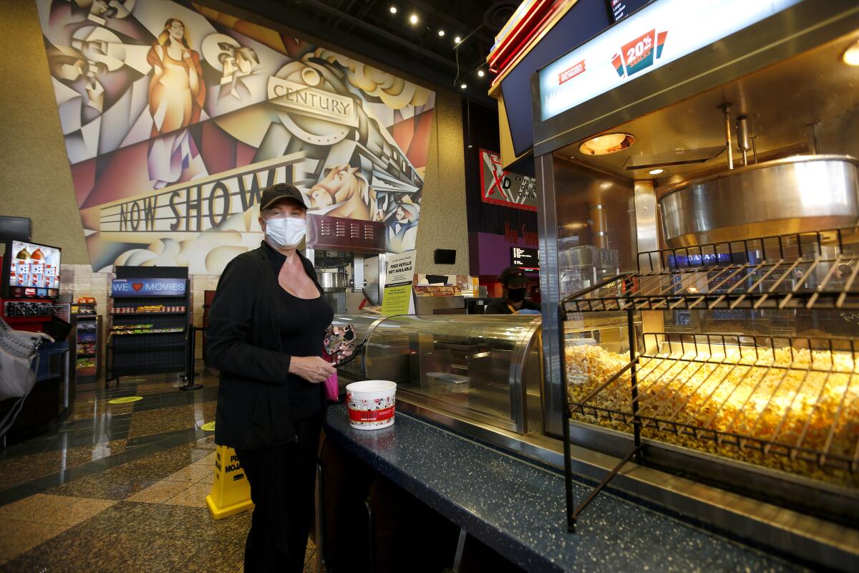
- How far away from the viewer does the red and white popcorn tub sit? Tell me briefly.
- 5.6 feet from the camera.
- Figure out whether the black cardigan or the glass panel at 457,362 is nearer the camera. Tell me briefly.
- That's the black cardigan.
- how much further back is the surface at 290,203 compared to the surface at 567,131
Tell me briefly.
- Roughly 1.4 feet farther from the camera.
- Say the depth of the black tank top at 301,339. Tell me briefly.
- The depth is 5.7 feet.
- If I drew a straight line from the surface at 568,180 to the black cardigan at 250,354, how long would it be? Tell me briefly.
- About 4.0 feet.
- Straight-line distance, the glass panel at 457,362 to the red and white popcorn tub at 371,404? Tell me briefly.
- Around 1.4 feet, point to point.
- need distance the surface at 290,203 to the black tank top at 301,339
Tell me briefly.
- Around 1.8 feet.
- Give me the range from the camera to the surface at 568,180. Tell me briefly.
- Roughly 5.1 feet from the viewpoint.
